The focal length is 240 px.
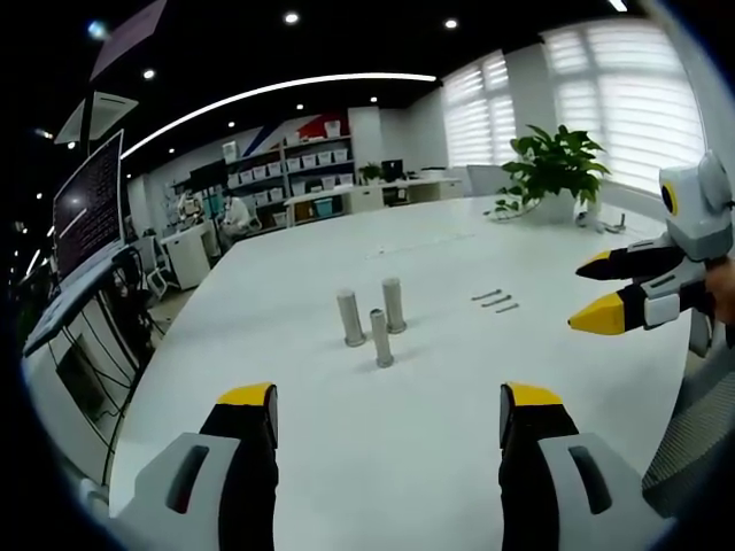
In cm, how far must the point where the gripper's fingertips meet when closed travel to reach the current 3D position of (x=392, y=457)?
7.8

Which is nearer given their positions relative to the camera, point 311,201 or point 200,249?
point 200,249

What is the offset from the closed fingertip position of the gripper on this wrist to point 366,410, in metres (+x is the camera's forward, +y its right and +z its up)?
(0.073, -0.017, -0.053)

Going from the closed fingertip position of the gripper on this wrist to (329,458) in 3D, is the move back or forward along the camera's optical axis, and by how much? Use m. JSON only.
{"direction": "forward", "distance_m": 0.031}

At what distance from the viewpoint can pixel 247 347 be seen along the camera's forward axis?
0.28 m

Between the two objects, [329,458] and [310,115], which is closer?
[329,458]

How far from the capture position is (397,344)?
26.5 cm

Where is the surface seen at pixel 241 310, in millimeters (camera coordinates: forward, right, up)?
(373, -247, -52)

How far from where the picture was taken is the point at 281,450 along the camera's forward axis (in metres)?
0.15

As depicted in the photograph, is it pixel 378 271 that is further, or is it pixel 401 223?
pixel 401 223

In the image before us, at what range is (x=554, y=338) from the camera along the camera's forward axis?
0.23m

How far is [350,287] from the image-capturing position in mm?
408

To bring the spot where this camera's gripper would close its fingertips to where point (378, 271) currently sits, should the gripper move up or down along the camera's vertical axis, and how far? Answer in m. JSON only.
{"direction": "up", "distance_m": 0.076}

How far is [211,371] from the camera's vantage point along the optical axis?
0.24 m

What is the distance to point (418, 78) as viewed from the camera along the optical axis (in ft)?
10.01

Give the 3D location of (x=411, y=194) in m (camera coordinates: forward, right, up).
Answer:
(3.696, 0.455, 1.373)

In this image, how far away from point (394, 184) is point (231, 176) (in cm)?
352.3

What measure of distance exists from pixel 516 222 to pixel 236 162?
5.27m

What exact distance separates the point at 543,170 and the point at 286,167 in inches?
187.57

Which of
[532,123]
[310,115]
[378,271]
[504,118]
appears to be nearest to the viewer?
[378,271]

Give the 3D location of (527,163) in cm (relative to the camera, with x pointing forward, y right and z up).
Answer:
(66.3, 49.9, 40.5)

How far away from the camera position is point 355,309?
0.26 m

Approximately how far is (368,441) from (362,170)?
3.42 metres

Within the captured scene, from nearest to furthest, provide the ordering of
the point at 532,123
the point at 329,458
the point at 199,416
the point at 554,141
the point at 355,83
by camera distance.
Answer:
the point at 329,458 → the point at 199,416 → the point at 554,141 → the point at 532,123 → the point at 355,83

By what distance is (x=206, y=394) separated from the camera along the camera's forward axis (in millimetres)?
201

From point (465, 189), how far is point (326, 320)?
3.30 m

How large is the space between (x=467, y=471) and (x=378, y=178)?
340.1 centimetres
